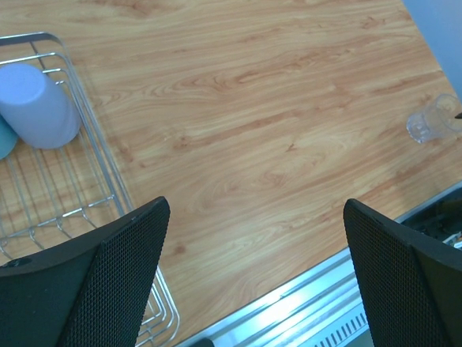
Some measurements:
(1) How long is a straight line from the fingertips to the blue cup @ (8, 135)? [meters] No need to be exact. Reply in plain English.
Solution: The blue cup @ (8, 135) is located 0.40 meters from the end effector's fingertips.
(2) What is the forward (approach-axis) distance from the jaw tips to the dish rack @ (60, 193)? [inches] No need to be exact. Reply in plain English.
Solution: Looking down the gripper's axis, the fingertips are behind the dish rack @ (60, 193) by 6 inches.
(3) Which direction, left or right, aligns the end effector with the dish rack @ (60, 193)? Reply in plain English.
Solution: Relative to the end effector, the dish rack @ (60, 193) falls on the left.
